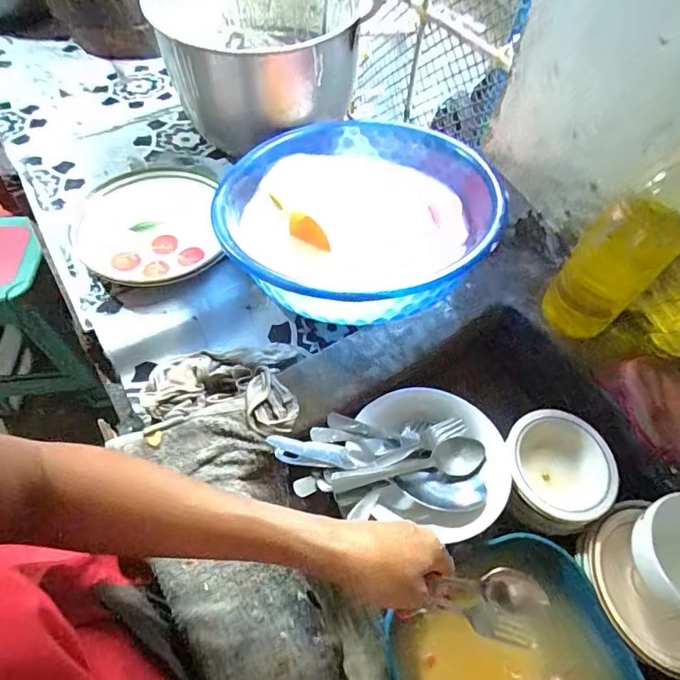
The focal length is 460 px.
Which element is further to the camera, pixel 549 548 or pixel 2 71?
pixel 2 71

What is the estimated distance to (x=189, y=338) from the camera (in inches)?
22.62

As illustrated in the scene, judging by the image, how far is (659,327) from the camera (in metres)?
0.53

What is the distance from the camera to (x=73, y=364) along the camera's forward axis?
1.26m

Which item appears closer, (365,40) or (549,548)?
(549,548)

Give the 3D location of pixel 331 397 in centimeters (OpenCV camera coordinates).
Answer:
(-1.0, 6.4, 50.9)

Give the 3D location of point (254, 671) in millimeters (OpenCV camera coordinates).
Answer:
(-67, 262, 360)

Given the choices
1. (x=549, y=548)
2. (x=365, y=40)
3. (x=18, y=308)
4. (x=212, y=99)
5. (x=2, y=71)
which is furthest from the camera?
(x=18, y=308)

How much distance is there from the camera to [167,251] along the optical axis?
61.6cm

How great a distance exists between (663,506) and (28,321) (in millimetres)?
1316

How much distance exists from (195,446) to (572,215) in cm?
50.9

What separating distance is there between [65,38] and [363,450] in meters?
1.14

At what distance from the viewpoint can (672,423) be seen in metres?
0.48

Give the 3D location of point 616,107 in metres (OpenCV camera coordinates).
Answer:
(0.281, -0.235, 0.463)

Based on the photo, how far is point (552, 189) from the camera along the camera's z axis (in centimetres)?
56.2

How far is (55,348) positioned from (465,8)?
1.20 metres

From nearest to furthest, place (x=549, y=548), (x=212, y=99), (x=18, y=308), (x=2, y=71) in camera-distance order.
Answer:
(x=549, y=548)
(x=212, y=99)
(x=2, y=71)
(x=18, y=308)

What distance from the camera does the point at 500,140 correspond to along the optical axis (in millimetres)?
583

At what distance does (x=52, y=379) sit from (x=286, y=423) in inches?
43.72

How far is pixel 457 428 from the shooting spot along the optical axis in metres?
0.53

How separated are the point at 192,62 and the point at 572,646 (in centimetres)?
78.4

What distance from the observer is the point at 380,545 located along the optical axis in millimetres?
323

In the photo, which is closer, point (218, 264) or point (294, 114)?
point (218, 264)
